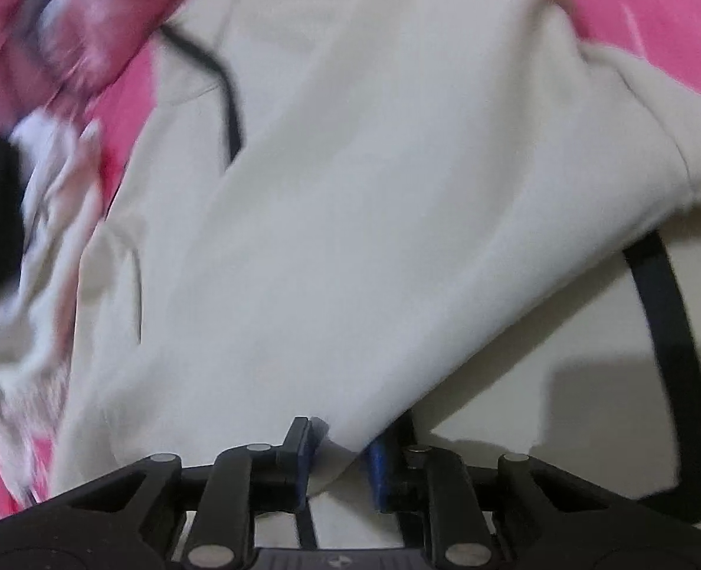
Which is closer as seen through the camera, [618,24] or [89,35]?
[618,24]

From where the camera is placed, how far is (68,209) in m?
0.395

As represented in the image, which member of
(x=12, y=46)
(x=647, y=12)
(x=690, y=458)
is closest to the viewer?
(x=690, y=458)

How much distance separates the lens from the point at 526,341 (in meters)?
0.147

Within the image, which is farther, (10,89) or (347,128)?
(10,89)

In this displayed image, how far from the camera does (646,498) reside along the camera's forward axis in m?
0.109

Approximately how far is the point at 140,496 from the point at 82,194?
446mm

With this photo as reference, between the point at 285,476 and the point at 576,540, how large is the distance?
6.0 cm

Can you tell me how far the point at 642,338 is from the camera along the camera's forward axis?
12.2cm

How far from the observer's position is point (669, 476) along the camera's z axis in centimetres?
10.6

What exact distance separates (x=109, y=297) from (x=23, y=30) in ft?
1.194

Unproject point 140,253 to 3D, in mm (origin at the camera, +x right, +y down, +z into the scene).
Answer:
(-178, -30, 345)

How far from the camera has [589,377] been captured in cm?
13.1

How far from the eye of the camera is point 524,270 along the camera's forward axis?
0.365ft

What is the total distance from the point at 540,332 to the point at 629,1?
0.153m

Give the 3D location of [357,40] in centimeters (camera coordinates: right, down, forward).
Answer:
(0.4, -11.4, 18.3)

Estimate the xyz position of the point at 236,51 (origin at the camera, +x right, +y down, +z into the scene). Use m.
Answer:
(-0.078, -0.165, 0.271)

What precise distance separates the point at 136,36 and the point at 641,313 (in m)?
0.546

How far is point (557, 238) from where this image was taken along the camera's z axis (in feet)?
0.371

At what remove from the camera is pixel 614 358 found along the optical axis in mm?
127

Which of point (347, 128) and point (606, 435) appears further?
point (347, 128)

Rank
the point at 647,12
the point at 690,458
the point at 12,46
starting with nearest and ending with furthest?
the point at 690,458 < the point at 647,12 < the point at 12,46

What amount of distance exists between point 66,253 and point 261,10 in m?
0.310
